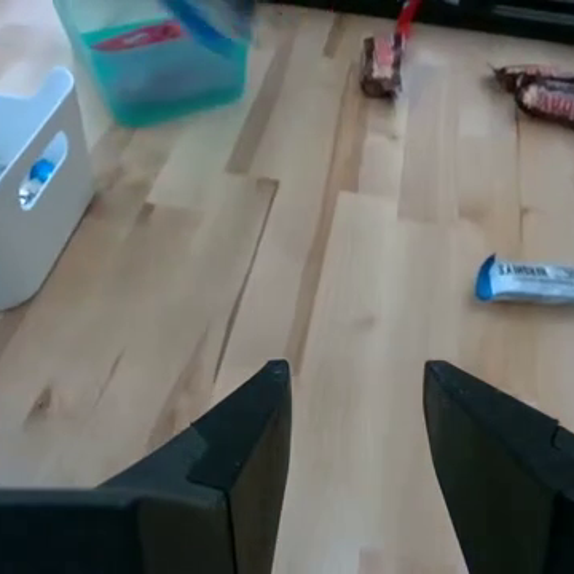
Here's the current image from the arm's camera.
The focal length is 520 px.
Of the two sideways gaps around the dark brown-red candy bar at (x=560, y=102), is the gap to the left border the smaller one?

no

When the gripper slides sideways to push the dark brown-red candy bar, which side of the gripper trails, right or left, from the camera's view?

left

